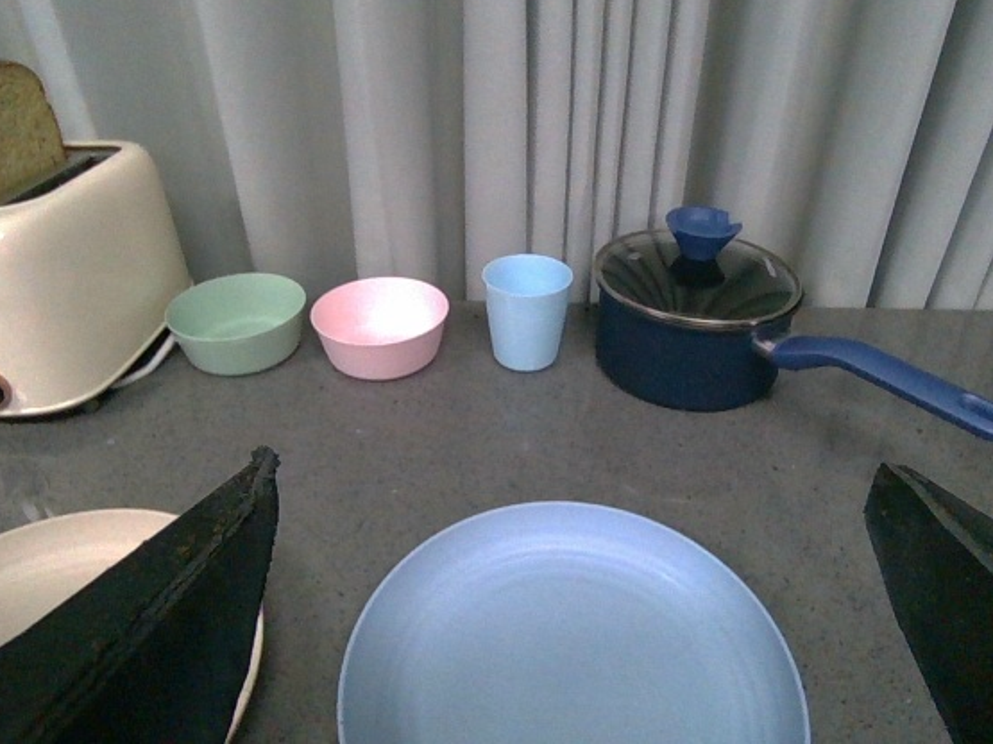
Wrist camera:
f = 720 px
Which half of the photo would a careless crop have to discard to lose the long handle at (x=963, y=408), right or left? right
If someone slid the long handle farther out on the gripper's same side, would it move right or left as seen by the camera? right
